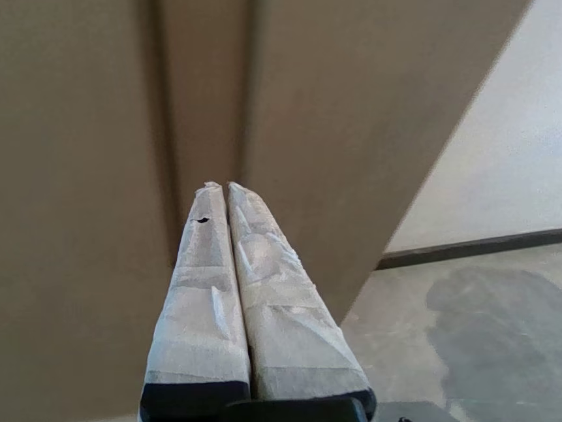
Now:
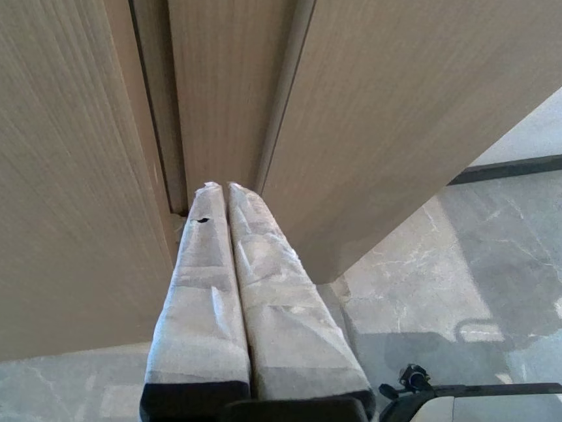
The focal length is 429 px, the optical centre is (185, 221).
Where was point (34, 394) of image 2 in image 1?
out of view
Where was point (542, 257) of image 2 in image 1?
[517, 327]
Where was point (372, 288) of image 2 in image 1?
[361, 358]
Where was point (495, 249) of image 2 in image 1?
[472, 321]
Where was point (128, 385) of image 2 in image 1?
out of view
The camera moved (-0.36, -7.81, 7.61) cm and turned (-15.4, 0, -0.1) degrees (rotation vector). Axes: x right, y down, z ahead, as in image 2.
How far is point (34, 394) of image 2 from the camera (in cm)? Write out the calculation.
In image 1: out of view, so can't triangulate
Depth: about 67.8 cm
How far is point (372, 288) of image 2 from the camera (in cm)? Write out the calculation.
In image 1: (361, 358)
Lens distortion: small
Without the rotation = (361, 358) rotated by (15.4, 0, 0.1) degrees = (353, 239)
Parallax in y = 239 - 288 = -49 px
Pixels from centre = 239 - 221 = 18 px
Depth = (focal length * move down - pixels from centre * move ahead) / parallax = (429 * (-7.81) - 18 * 7.61) / (-49) = (-3350.49 - 136.98) / (-49) = -3487.47 / (-49) = 71.2 cm
